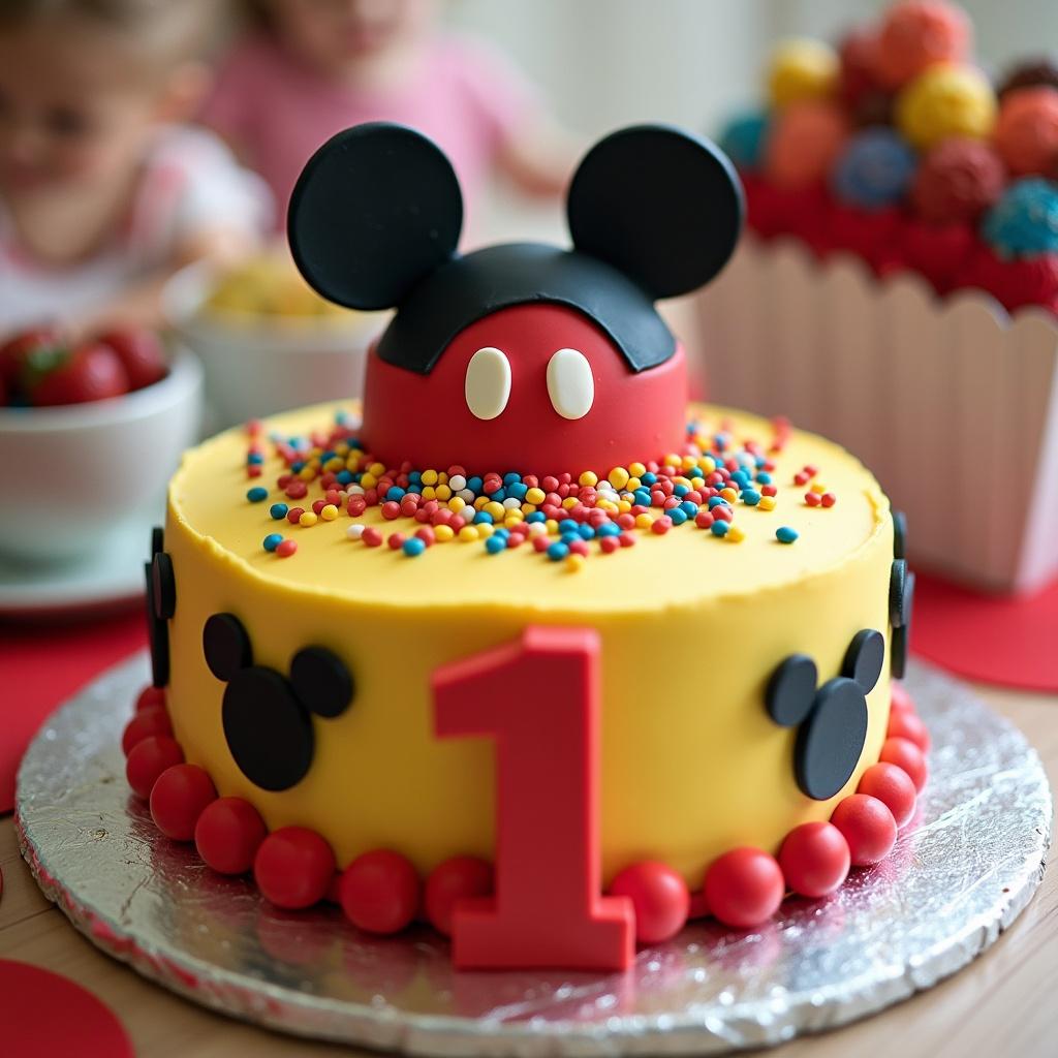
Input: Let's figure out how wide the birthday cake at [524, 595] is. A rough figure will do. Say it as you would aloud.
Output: Twenty-one centimetres
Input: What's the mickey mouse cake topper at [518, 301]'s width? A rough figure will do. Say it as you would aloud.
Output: Twelve centimetres
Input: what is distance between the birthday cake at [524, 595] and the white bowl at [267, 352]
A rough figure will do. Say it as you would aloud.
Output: Thirty-three centimetres
